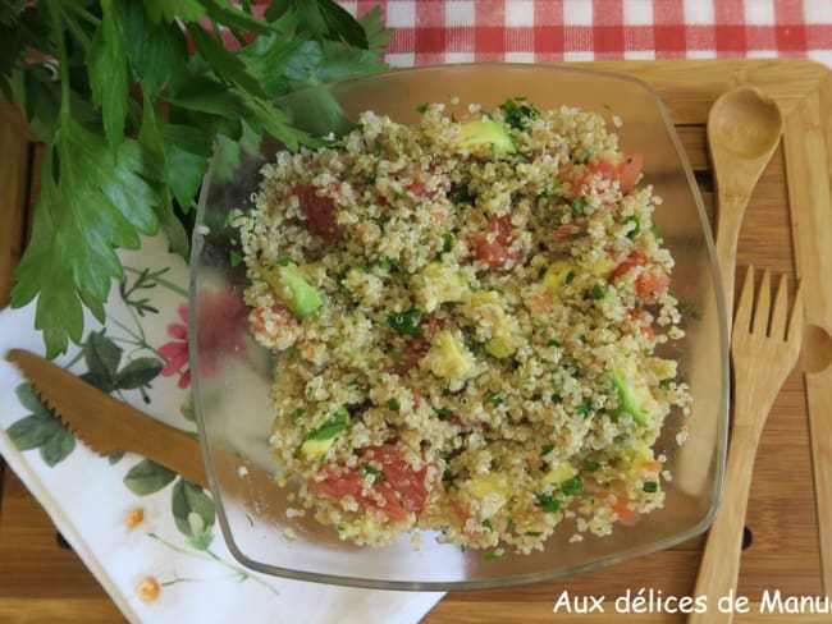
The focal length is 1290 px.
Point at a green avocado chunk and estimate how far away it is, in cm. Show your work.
Position in the image: (627, 398)
Edges: (613, 371), (640, 423)
Size in pixels = √((640 - 613)² + (423 - 371)²) = 59 px
Physical size ≈ 2.2 cm
Distance from the camera = focal length × physical size / size in pixels = 1290 × 2.2 / 59 = 48.1 cm
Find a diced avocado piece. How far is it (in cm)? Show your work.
Position in the image: (293, 289)
Edges: (269, 267), (315, 311)
Size in pixels = √((315 - 269)² + (311 - 267)²) = 64 px
Physical size ≈ 2.4 cm
Distance from the camera = focal length × physical size / size in pixels = 1290 × 2.4 / 64 = 48.4 cm
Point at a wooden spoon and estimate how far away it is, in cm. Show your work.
Position in the image: (739, 164)
Edges: (728, 317), (749, 87)
Size in pixels = √((749 - 728)² + (317 - 87)²) = 231 px
Physical size ≈ 10.1 cm
Distance from the camera = focal length × physical size / size in pixels = 1290 × 10.1 / 231 = 56.4 cm
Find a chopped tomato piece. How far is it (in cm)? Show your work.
Position in the image: (388, 487)
Edges: (310, 480), (428, 489)
Size in pixels = √((428 - 310)² + (489 - 480)²) = 118 px
Physical size ≈ 4.4 cm
Distance from the camera = focal length × physical size / size in pixels = 1290 × 4.4 / 118 = 48.1 cm
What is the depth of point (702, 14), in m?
0.621
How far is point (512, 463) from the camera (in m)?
0.483
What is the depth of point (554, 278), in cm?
49.7
